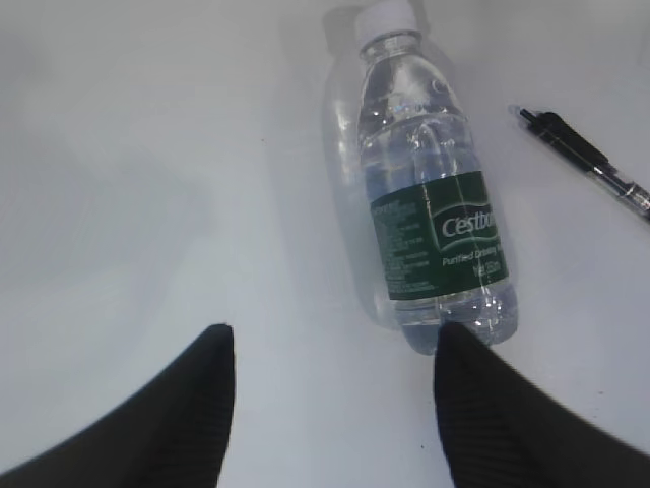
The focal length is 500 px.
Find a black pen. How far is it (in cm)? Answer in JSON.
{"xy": [546, 126], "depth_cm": 28.7}
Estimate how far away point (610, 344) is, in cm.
29.1
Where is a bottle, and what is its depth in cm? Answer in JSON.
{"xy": [445, 269], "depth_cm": 23.2}
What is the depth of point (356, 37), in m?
0.267
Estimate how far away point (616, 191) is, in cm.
29.1
